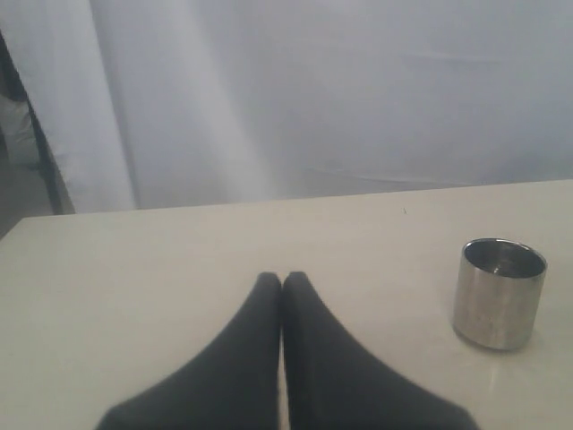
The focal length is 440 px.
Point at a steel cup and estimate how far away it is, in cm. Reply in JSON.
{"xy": [499, 290], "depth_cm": 39.9}
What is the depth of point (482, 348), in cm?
43.9
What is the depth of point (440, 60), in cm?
83.4
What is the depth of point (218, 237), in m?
0.67
